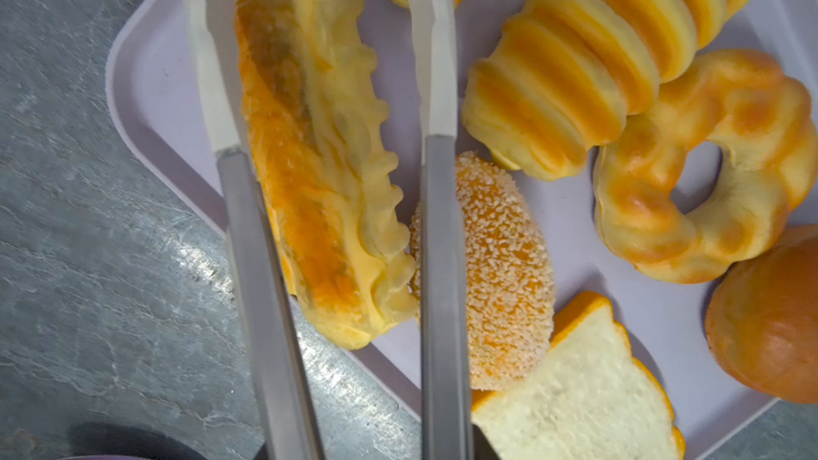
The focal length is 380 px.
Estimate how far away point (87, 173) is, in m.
0.177
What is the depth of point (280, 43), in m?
0.123
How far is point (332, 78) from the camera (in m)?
0.123
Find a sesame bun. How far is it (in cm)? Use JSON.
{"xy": [510, 269], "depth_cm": 14.9}
